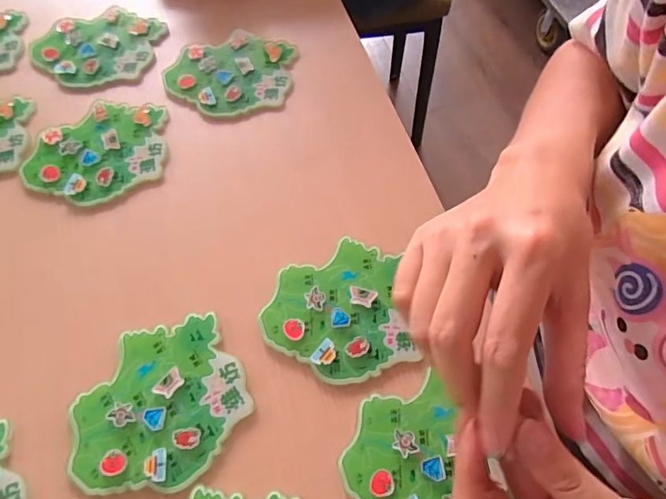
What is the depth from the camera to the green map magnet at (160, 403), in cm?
29.5
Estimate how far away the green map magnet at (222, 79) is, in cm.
42.4
